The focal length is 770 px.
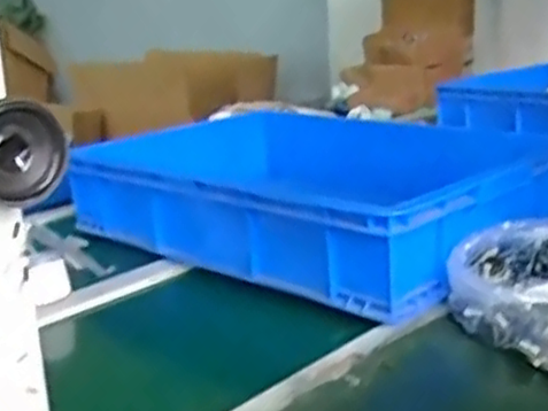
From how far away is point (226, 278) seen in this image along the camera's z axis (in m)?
0.909

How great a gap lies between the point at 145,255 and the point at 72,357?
17.7cm

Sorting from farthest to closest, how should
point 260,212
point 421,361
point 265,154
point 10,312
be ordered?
point 265,154
point 260,212
point 421,361
point 10,312

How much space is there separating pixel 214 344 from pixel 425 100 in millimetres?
1290

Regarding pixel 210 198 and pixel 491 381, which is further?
pixel 210 198

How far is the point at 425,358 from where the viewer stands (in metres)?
0.700

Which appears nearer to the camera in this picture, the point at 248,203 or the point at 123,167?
the point at 248,203

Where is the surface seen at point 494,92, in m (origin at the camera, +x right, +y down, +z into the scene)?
(0.423, -0.217, 1.473)

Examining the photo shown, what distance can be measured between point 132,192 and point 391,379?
1.559 ft

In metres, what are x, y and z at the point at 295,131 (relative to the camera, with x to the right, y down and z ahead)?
(0.038, -0.128, 1.341)

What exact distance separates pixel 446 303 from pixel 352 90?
55.20 inches

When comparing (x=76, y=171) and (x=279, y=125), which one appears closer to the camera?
(x=76, y=171)

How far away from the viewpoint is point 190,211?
0.941 m

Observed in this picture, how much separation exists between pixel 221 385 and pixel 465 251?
340 millimetres

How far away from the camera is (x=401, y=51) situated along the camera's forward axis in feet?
7.007

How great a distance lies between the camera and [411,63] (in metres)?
2.142

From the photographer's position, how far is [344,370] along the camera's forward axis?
649 millimetres

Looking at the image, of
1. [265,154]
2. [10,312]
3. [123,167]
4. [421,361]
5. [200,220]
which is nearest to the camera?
[10,312]

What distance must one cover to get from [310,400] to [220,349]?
1.033 feet

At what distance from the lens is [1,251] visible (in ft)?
1.394

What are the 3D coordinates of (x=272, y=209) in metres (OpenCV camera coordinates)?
(-0.001, 0.004, 0.813)

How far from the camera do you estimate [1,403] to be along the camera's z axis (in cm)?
43.1

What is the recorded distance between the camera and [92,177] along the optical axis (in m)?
1.056
